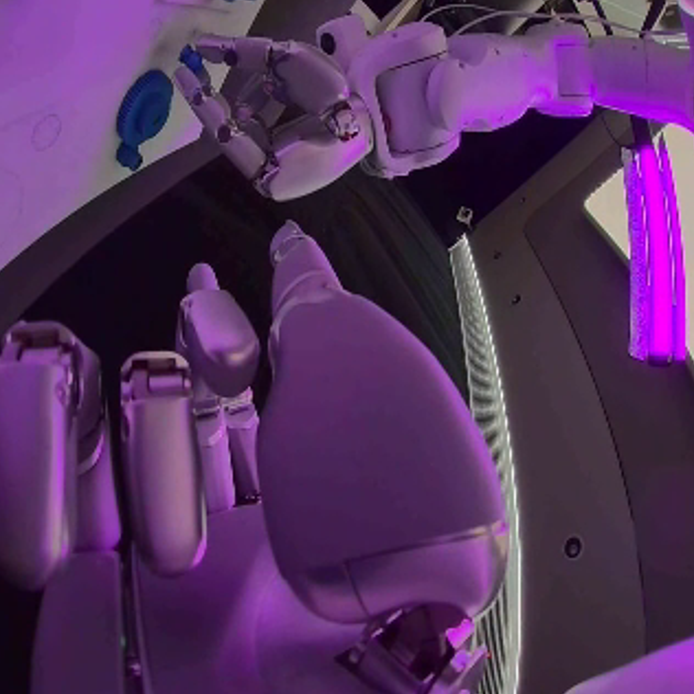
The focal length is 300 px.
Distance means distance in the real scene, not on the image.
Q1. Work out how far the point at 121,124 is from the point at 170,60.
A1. approx 66 millimetres

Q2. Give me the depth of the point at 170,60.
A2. I'd say 177 millimetres.

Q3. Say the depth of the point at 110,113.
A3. Roughly 152 millimetres from the viewpoint.

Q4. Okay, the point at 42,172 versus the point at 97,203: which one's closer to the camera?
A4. The point at 42,172 sits closer.

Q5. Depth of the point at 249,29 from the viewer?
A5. About 258 millimetres from the camera.

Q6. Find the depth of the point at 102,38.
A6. I'd say 100 millimetres.

